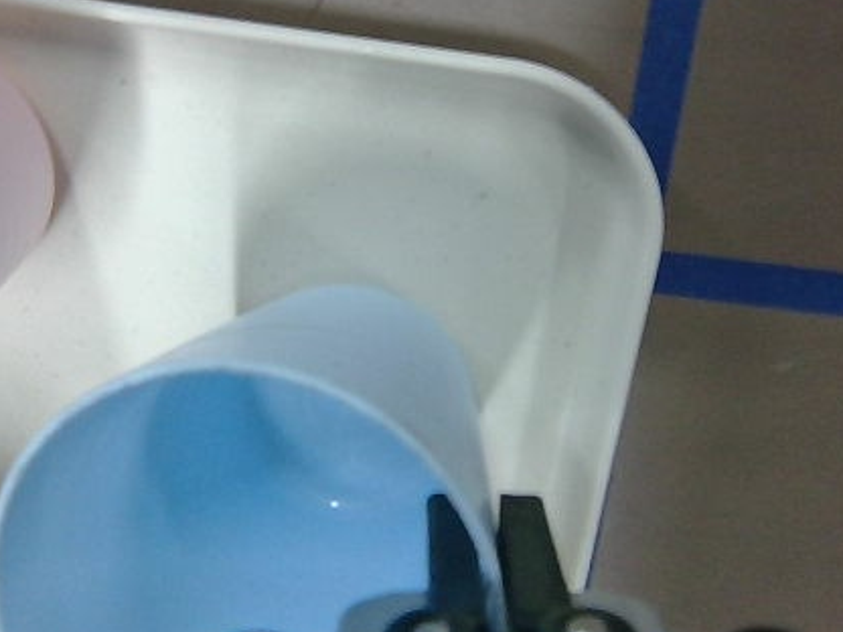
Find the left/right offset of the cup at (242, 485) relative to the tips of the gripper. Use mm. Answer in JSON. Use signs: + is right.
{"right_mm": -51}

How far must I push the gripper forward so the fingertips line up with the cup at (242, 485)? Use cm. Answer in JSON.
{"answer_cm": 4.1}

